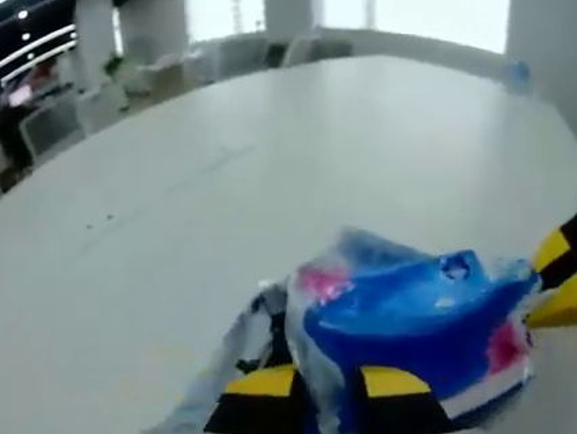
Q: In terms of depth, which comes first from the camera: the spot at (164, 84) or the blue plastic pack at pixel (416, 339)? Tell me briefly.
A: Going with the blue plastic pack at pixel (416, 339).
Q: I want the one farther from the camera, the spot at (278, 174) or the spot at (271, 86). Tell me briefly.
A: Looks like the spot at (271, 86).
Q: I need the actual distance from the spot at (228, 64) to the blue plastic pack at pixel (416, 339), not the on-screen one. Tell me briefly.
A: Roughly 249.7 cm in a straight line.
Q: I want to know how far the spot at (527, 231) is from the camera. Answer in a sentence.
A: It's roughly 23.4 cm from the lens.
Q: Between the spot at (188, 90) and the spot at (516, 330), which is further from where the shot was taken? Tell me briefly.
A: The spot at (188, 90).
